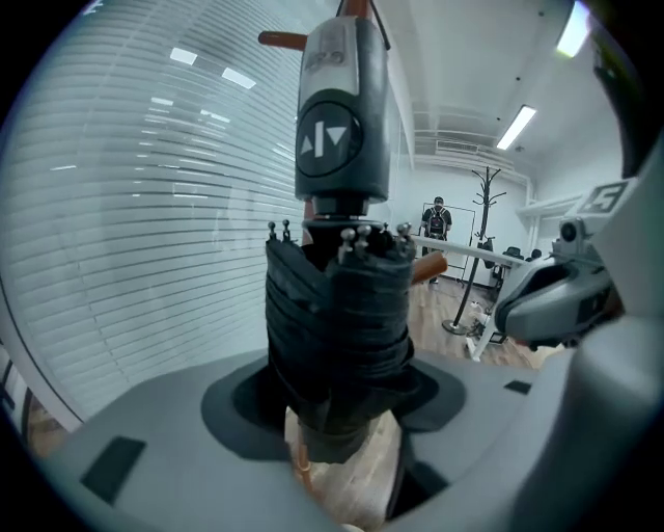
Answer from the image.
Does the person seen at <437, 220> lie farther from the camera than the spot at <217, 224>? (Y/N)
Y.
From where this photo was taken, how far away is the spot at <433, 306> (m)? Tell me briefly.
About 1.88 m.
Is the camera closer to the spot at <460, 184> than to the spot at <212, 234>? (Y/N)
N.
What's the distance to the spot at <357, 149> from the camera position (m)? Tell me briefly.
That's 0.06 m.
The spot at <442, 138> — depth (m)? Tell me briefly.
Maybe 2.15 m.
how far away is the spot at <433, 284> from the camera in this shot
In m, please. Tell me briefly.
2.73 m or so.
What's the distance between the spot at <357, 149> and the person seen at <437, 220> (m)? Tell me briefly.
About 3.31 m.
